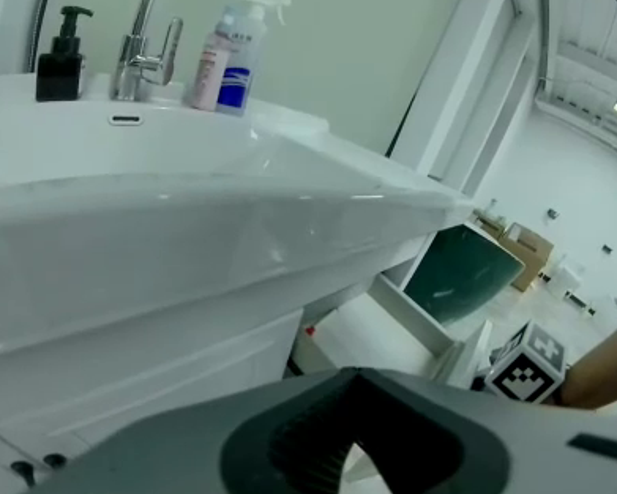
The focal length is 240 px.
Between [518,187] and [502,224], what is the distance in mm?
1251

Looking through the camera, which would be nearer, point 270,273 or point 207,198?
point 207,198

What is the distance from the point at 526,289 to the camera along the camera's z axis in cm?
196.2

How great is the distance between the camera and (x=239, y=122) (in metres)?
0.441

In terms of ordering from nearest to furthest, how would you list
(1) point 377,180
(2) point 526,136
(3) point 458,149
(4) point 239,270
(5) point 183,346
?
(4) point 239,270 → (5) point 183,346 → (1) point 377,180 → (3) point 458,149 → (2) point 526,136

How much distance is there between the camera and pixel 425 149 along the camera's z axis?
46.36 inches

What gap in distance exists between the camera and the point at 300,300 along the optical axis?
0.770 ft

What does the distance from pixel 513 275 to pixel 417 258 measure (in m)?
0.724

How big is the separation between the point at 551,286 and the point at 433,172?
2.751 meters

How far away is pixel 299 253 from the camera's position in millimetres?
122

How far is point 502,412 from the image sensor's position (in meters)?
0.050

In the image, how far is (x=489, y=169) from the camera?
227.2 centimetres

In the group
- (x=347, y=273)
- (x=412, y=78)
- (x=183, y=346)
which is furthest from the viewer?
(x=412, y=78)

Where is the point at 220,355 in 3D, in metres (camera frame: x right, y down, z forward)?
(-0.080, 0.094, 0.199)

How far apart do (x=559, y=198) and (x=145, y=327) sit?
174.57 inches

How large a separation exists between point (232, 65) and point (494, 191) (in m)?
4.036

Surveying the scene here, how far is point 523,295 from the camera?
190.4 centimetres

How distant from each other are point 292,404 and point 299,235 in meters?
0.072

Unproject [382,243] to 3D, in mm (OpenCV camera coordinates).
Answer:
(59, -3, 184)

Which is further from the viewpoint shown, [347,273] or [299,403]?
[347,273]

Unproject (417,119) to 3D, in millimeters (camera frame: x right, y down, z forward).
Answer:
(591, -743, 1166)

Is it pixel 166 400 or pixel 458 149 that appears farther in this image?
pixel 458 149

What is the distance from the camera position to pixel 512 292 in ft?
6.188
